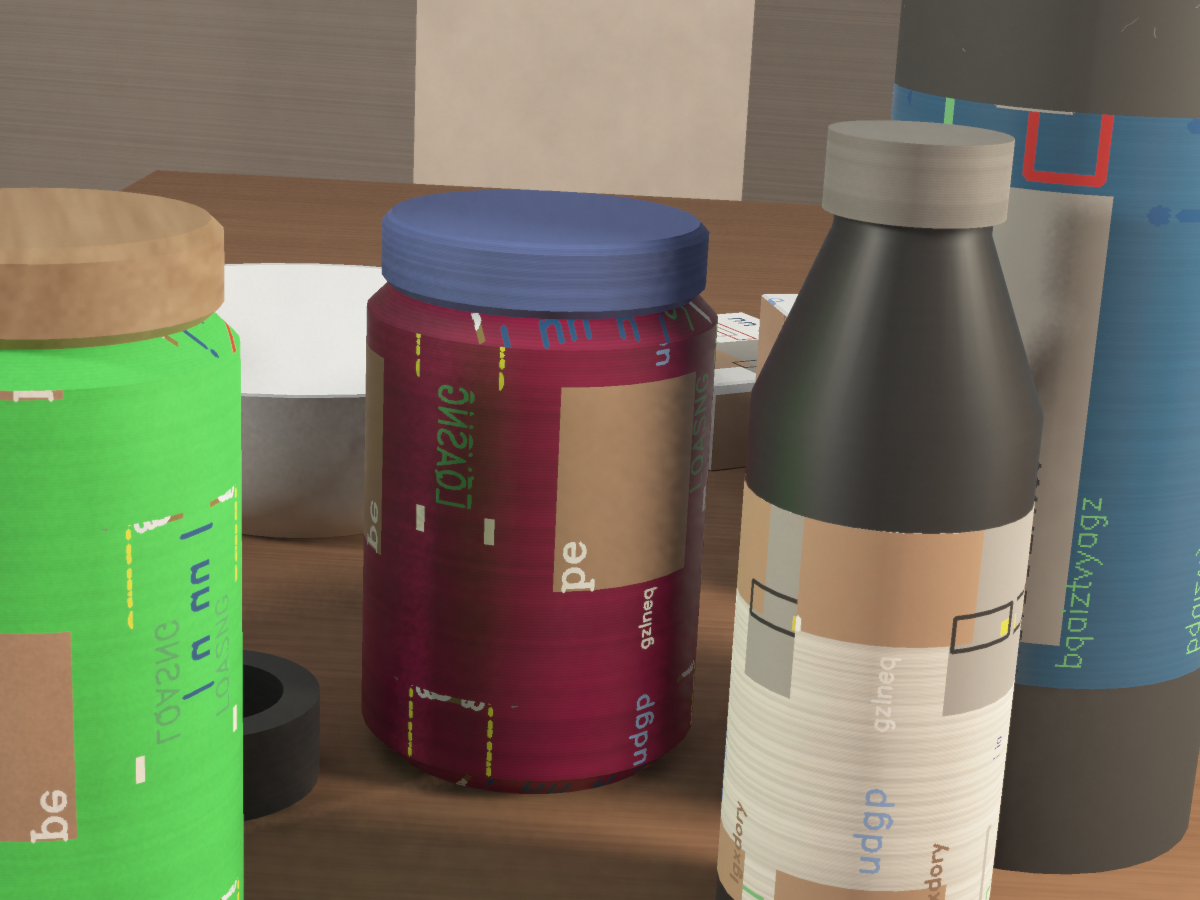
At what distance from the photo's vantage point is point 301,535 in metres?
0.560

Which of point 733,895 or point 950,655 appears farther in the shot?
point 733,895

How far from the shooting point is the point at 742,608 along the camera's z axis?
337 millimetres

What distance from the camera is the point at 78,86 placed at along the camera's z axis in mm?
3001

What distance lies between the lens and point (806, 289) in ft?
1.064

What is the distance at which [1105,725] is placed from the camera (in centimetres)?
38.5

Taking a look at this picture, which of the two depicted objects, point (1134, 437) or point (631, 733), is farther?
point (631, 733)

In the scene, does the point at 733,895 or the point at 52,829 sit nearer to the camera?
the point at 52,829

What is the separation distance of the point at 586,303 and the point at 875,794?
4.49 inches

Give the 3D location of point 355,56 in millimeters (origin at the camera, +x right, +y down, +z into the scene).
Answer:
(-359, -577, 2893)

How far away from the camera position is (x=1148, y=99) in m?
0.349

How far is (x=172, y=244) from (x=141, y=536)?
4.4 cm

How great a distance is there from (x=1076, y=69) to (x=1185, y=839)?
0.165 meters

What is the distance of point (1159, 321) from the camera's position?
14.24 inches

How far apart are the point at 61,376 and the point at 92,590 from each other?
0.108 feet

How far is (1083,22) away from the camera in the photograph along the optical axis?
1.140 feet

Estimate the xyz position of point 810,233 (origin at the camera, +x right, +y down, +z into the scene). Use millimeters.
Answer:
(116, -119, 1087)
